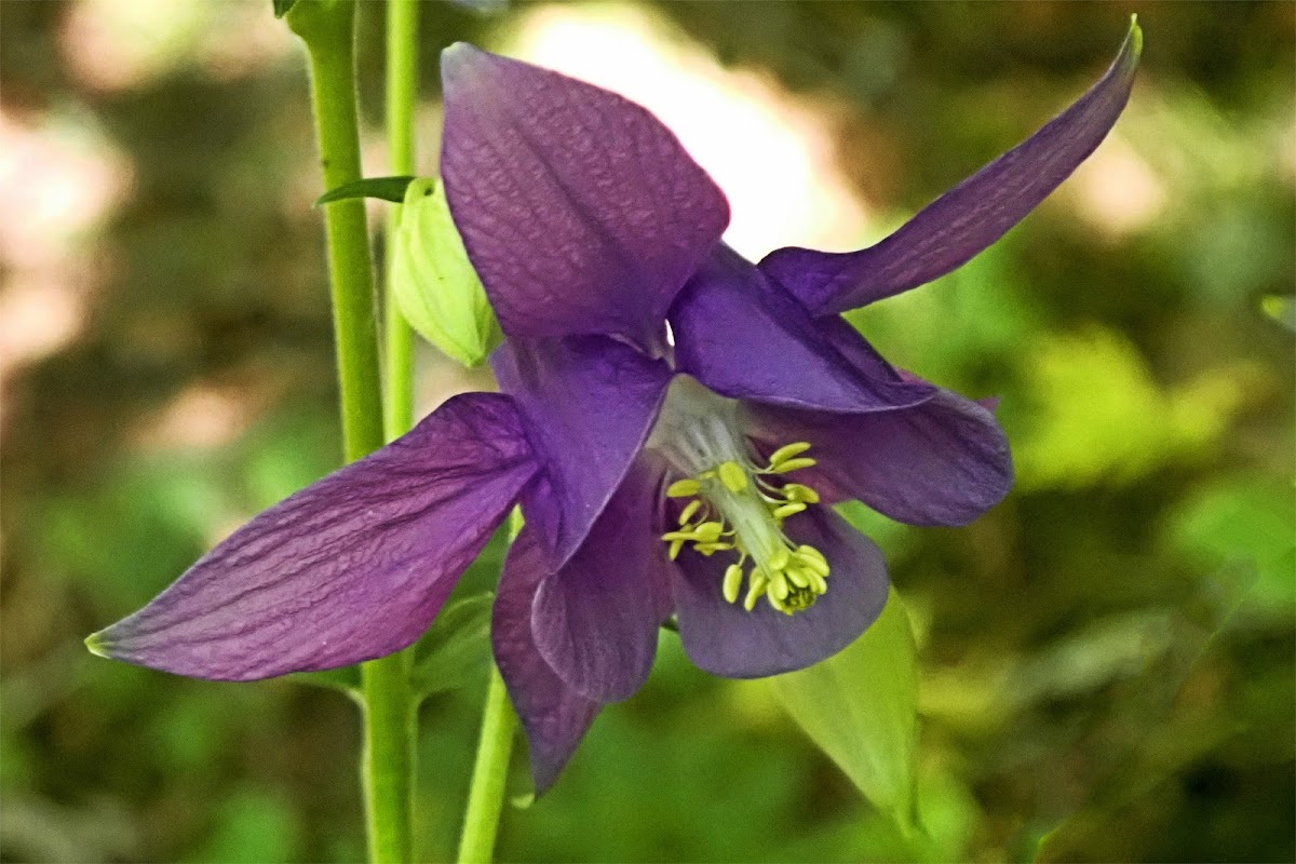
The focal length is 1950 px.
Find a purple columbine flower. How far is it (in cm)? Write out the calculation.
Location: (626, 423)
Opposite edges: (144, 664), (1132, 82)
Apparent span = sqrt((1132 - 144)^2 + (664 - 82)^2) = 1147 px
Physical span: about 5.5 cm
Distance from the camera = focal length * physical span / apparent span = 1950 * 5.5 / 1147 = 9.4 cm
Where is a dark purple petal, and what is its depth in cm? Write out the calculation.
Location: (341, 556)
Opposite edges: (127, 661), (527, 447)
Apparent span = sqrt((527 - 127)^2 + (661 - 447)^2) = 454 px
Physical span: about 2.1 cm
Distance from the camera = focal length * physical span / apparent span = 1950 * 2.1 / 454 = 9.0 cm
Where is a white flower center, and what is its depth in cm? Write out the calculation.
Location: (737, 500)
Opposite edges: (672, 383), (798, 609)
Apparent span = sqrt((798 - 672)^2 + (609 - 383)^2) = 259 px
Physical span: about 1.4 cm
Distance from the camera = focal length * physical span / apparent span = 1950 * 1.4 / 259 = 10.5 cm
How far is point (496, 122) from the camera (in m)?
0.085
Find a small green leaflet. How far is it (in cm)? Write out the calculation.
Location: (866, 712)
Opposite edges: (892, 590), (907, 833)
Apparent span = sqrt((907 - 892)^2 + (833 - 590)^2) = 243 px
Physical span: about 1.3 cm
Distance from the camera = focal length * physical span / apparent span = 1950 * 1.3 / 243 = 10.4 cm
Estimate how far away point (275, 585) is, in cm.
8.8
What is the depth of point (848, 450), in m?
0.101
